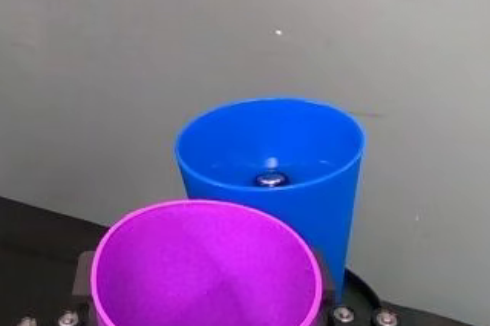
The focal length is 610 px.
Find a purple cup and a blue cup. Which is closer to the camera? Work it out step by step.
Purple cup: pixel (207, 286), depth ≈ 15.6 cm
Blue cup: pixel (274, 156), depth ≈ 23.3 cm
Depths: 15.6 < 23.3
Closer to the camera: purple cup
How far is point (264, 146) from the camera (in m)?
0.233
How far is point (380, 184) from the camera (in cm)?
67.4
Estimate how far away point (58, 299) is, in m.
0.397
